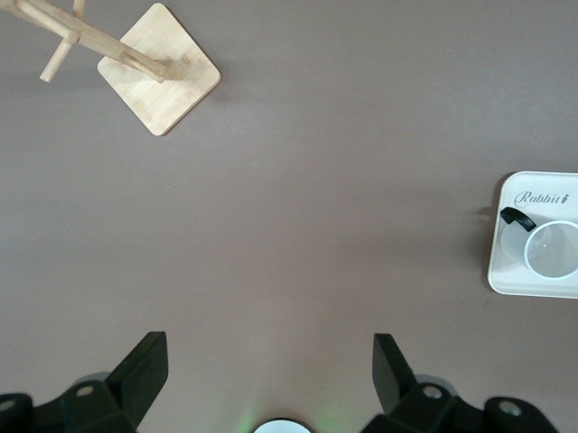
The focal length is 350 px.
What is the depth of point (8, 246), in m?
0.70
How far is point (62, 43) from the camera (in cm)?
38.9
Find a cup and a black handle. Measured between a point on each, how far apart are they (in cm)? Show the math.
Cup: pixel (545, 247), depth ≈ 61.0 cm
Black handle: pixel (508, 214), depth ≈ 56.7 cm
Offset in the image plane ≈ 10.8 cm
Depth offset = 61.0 - 56.7 = 4.3 cm
Total distance = √(offset in the image plane² + depth offset²) = √(10.8² + 4.3²) = 11.6 cm
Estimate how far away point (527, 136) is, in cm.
58.3
